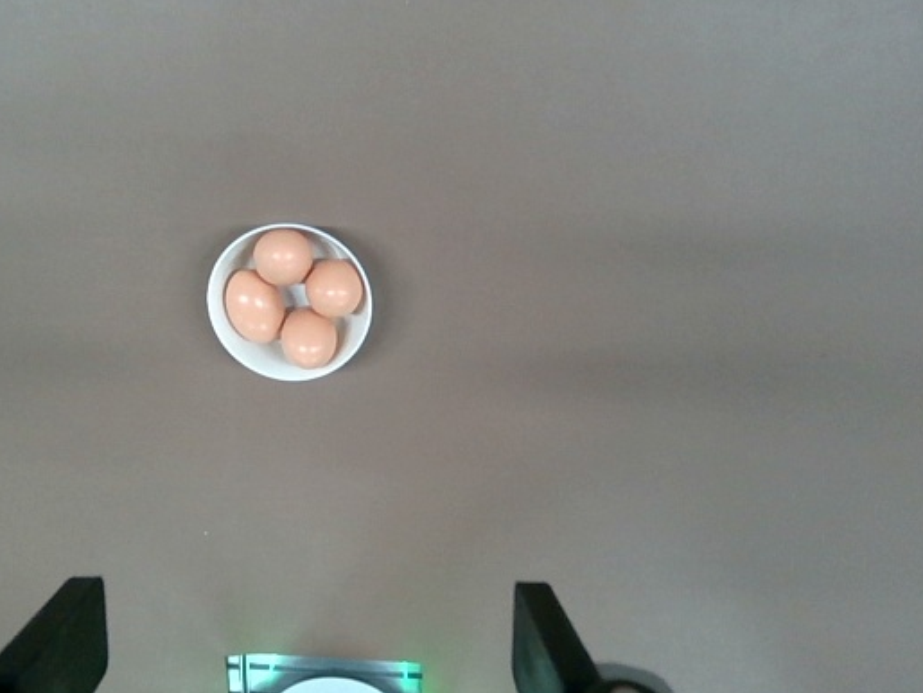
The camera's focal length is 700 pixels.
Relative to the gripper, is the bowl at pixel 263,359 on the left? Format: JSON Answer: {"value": true}
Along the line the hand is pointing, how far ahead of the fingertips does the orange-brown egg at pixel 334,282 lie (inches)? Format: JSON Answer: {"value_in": 13.2}
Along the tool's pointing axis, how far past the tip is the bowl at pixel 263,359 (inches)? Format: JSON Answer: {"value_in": 14.5}
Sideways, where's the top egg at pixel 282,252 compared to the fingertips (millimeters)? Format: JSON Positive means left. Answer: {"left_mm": 41}
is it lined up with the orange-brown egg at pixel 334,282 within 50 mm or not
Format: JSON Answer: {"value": false}
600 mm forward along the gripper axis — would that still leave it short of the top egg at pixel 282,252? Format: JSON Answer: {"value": false}
